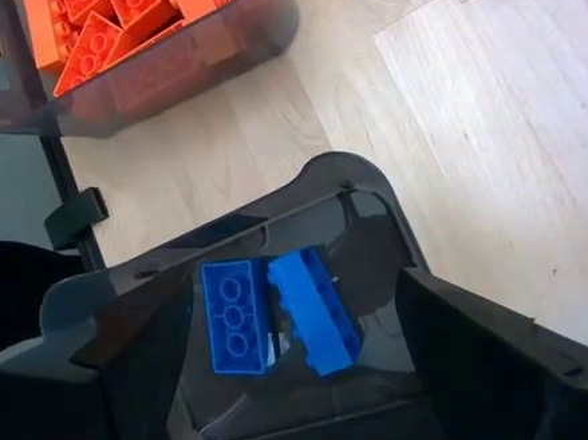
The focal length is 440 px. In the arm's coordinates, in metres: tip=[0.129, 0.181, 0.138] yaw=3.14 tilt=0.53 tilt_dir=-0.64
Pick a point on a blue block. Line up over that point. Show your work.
Blue block: at (324, 329)
Going straight down, the gripper lands at: (392, 228)
Error right in the image: about -0.027 m
Error up in the image: about -0.050 m
Image right, in the arm's axes = (cos(yaw), sin(yaw)) = (cos(3.14), sin(3.14)) = (-1.000, 0.002)
Image up, in the arm's axes = (-sin(yaw), cos(yaw)) = (-0.002, -1.000)
Move = error right * image right + error up * image up = -0.027 * (-1.000, 0.002) + (-0.050) * (-0.002, -1.000) = (0.027, 0.050) m
New position = tip + move = (0.129, 0.181) + (0.027, 0.050) = (0.156, 0.231) m
Length of the move = sqrt(0.027^2 + 0.050^2) = 0.057 m
Lined up already (within 0.02 m)? 0.057 >= 0.02, so no
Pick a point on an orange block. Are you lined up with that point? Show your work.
Orange block: at (52, 34)
Going straight down, the gripper lands at: (392, 228)
Error right in the image: about -0.218 m
Error up in the image: about 0.126 m
Image right, in the arm's axes = (cos(yaw), sin(yaw)) = (cos(3.14), sin(3.14)) = (-1.000, 0.002)
Image up, in the arm's axes = (-sin(yaw), cos(yaw)) = (-0.002, -1.000)
Move = error right * image right + error up * image up = -0.218 * (-1.000, 0.002) + 0.126 * (-0.002, -1.000) = (0.218, -0.126) m
New position = tip + move = (0.129, 0.181) + (0.218, -0.126) = (0.347, 0.055) m
Length of the move = sqrt(0.218^2 + (-0.126)^2) = 0.252 m
Lined up (within 0.02 m)? 0.252 >= 0.02, so no
